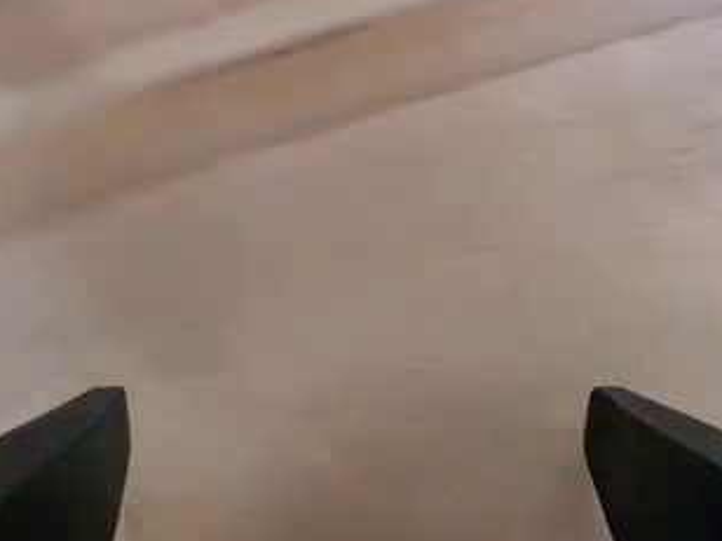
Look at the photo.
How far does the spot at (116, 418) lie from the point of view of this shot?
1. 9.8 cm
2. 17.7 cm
1. 9.8 cm

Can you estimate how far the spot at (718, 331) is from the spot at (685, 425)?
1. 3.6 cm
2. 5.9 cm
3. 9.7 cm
1. 3.6 cm

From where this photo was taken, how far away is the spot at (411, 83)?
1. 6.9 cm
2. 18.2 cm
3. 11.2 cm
3. 11.2 cm

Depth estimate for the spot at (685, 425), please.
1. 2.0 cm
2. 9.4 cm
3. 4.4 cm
2. 9.4 cm

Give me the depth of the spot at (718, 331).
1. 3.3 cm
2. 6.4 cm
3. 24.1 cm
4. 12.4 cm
4. 12.4 cm

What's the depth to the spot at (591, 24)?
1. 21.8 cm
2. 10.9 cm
2. 10.9 cm

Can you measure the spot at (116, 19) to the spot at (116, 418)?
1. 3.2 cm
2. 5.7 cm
2. 5.7 cm

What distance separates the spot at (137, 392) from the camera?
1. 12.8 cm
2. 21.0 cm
1. 12.8 cm

